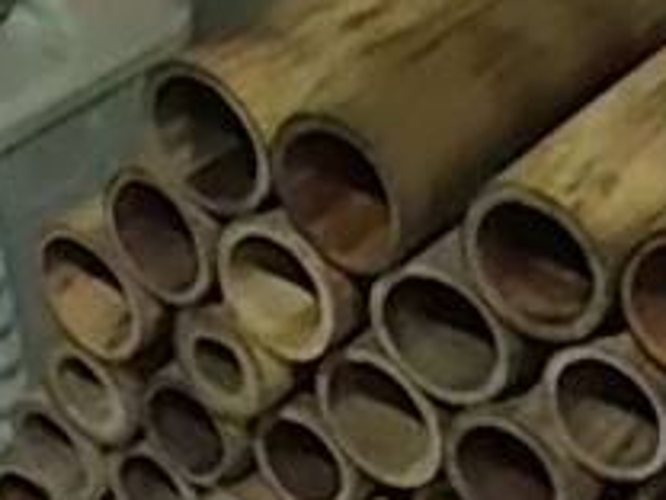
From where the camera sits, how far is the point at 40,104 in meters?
0.811

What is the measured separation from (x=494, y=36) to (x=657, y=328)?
0.125 meters

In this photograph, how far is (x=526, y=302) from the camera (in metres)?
0.580

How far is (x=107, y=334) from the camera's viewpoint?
2.401 ft

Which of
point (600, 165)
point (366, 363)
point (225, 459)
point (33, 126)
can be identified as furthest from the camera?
point (33, 126)

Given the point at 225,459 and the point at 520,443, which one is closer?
the point at 520,443

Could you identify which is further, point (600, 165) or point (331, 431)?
point (331, 431)

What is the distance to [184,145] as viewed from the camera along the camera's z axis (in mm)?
652

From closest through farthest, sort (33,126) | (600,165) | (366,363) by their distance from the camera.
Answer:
(600,165) < (366,363) < (33,126)

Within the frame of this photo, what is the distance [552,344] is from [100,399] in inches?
9.43

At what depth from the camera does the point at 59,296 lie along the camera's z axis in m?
0.734

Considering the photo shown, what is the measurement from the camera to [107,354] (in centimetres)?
72.6

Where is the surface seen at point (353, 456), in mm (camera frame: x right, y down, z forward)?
(8, 76, 681)

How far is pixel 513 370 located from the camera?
598 mm

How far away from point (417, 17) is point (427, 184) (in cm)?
9.0

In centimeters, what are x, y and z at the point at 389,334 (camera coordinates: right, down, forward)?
(1.9, 2.9, 63.2)

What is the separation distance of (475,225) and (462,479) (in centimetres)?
10.2

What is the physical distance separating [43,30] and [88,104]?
0.148 ft

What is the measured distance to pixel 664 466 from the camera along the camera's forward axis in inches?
22.57

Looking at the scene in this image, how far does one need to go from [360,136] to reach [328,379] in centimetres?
11.5

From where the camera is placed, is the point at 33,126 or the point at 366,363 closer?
the point at 366,363

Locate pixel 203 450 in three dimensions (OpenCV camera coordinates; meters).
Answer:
(-0.051, 0.079, 0.735)

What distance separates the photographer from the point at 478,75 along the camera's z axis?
0.607 metres
